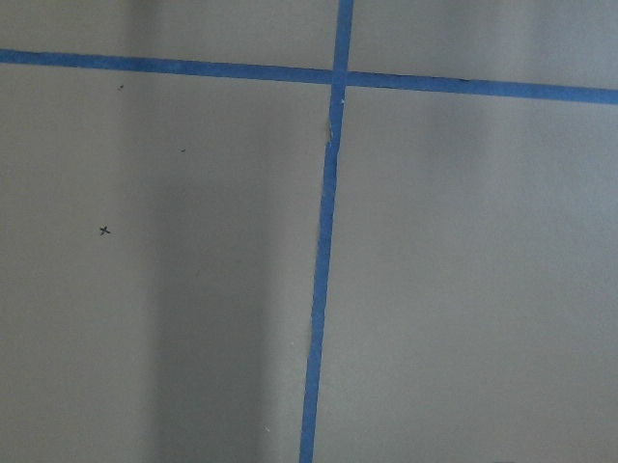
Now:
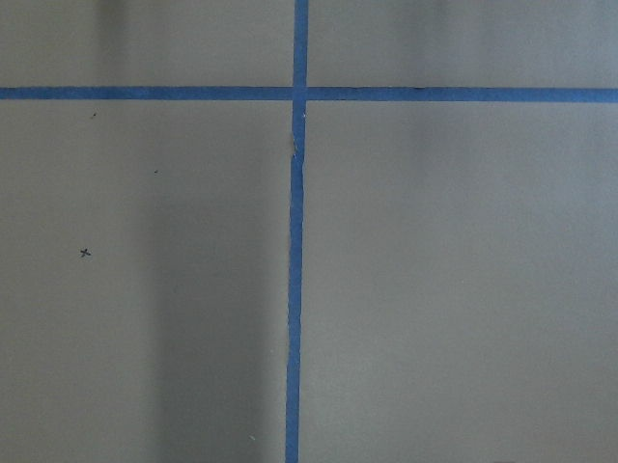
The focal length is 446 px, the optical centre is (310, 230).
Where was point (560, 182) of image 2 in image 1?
[603, 188]
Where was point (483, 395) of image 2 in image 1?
[506, 400]
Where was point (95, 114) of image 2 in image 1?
[122, 86]
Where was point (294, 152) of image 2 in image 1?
[330, 139]
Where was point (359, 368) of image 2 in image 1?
[382, 366]
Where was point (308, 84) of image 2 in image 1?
[349, 68]
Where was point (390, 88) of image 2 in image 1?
[435, 78]
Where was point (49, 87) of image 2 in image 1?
[76, 54]
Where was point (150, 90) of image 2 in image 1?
[182, 64]
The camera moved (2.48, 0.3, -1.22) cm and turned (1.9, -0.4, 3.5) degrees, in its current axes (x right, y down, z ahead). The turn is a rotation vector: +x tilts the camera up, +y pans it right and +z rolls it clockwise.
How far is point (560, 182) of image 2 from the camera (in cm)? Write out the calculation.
Same point in image 1: (603, 188)
Lens distortion: small
With the camera's turn undone = (603, 188) rotated by (-1.9, 0.4, -3.5) degrees = (604, 185)
Disparity in x = 604 − 560 = 44 px
Pixels from centre = 604 − 310 = 294 px
Depth = (focal length × move right − pixels from centre × move ahead) / disparity = (446 × 2.48 − 294 × (-1.22)) / 44 = (1106.08 − (-358.68)) / 44 = 1464.76 / 44 = 33.3 cm
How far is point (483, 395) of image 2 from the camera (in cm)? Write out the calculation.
Same point in image 1: (506, 400)
Lens distortion: small
With the camera's turn undone = (506, 400) rotated by (-1.9, 0.4, -3.5) degrees = (523, 405)
Disparity in x = 523 − 483 = 40 px
Pixels from centre = 523 − 310 = 213 px
Depth = (focal length × move right − pixels from centre × move ahead) / disparity = (446 × 2.48 − 213 × (-1.22)) / 40 = (1106.08 − (-259.86)) / 40 = 1365.94 / 40 = 34.1 cm
